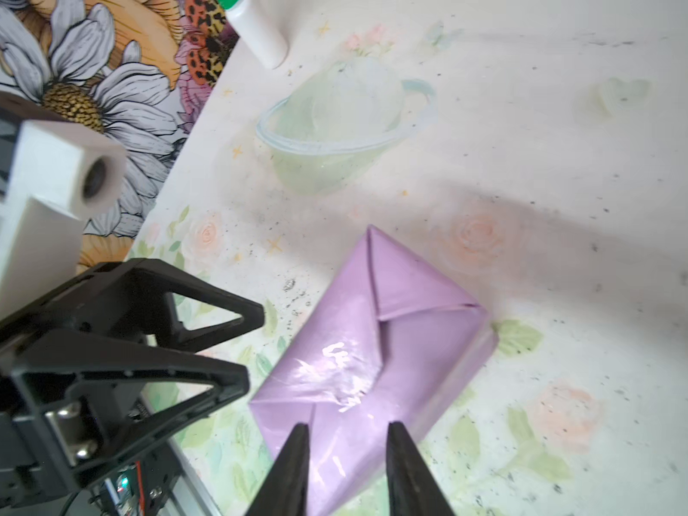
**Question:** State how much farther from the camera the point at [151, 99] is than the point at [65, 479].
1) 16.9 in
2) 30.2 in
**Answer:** 1

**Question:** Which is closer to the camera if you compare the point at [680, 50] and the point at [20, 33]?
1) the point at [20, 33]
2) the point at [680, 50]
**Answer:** 2

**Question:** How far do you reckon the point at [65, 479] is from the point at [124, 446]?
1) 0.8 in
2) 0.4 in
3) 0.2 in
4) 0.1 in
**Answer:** 1

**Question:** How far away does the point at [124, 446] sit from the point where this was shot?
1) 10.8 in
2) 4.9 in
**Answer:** 2

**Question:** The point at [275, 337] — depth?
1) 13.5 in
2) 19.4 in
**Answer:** 1

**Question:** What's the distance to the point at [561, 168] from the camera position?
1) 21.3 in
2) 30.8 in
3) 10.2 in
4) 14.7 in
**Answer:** 3

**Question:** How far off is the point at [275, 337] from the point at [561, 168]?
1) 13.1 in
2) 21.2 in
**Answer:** 1

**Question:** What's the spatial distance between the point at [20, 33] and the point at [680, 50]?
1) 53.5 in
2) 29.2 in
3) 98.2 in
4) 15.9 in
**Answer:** 2

